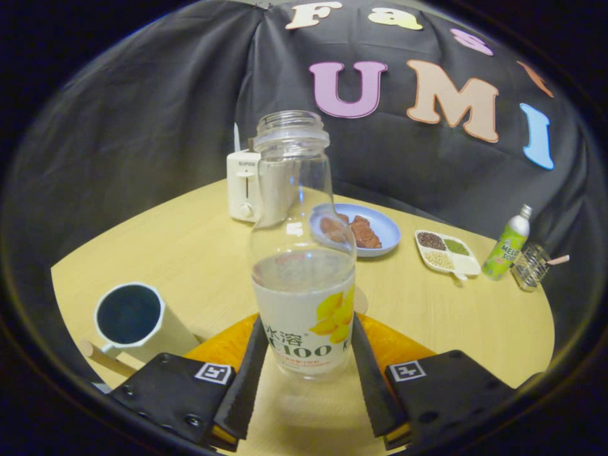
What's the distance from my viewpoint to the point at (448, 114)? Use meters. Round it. Roughly 0.44m.
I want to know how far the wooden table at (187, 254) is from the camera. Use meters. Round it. Roughly 0.35m.
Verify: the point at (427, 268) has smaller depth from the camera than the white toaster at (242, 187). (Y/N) Y.
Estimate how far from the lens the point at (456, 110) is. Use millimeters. Roughly 410mm.
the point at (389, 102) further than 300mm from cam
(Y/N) Y.
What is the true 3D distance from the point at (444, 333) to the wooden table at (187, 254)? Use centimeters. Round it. Roughly 46cm.
